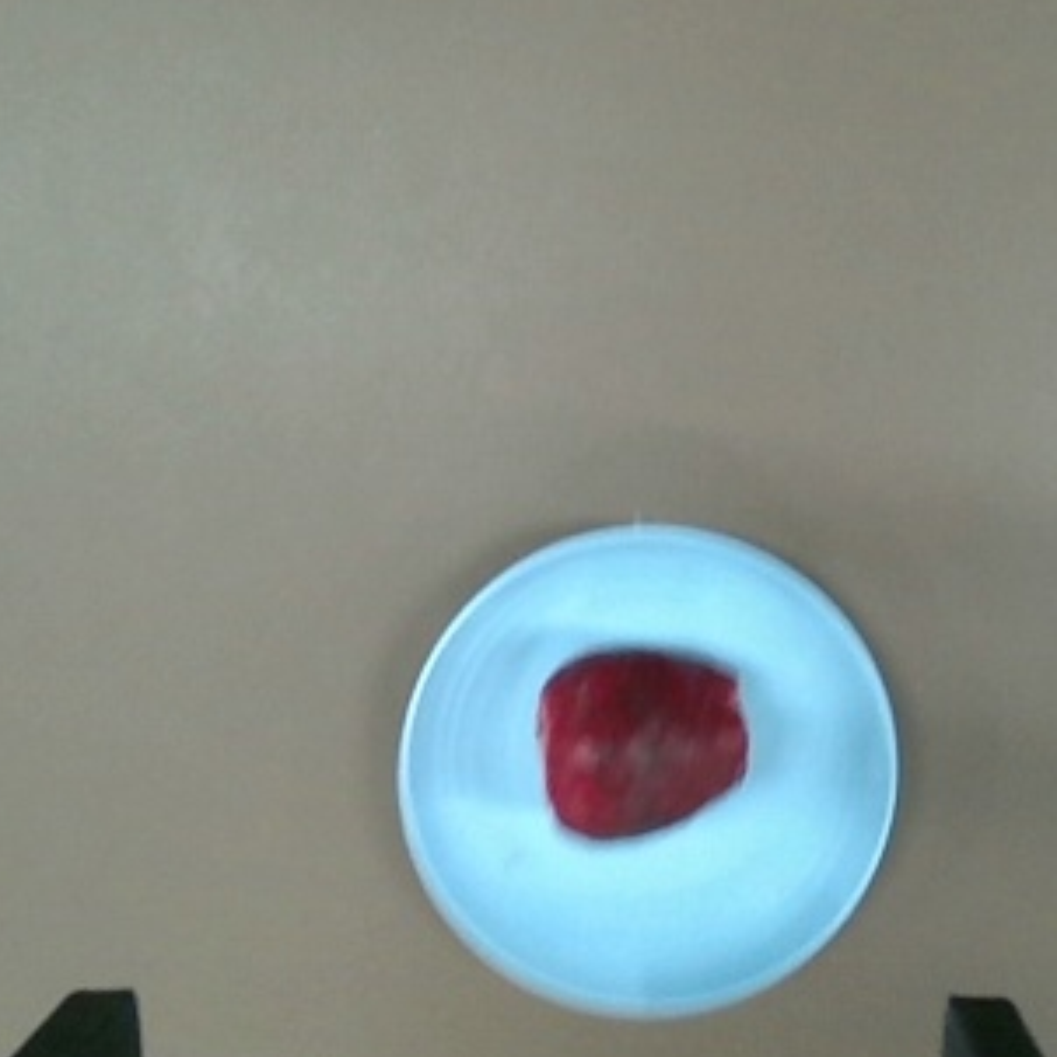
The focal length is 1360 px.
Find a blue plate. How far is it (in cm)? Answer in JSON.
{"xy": [680, 918], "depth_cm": 56.7}
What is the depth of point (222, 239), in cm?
54.1
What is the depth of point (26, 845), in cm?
57.2
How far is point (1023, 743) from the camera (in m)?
0.569
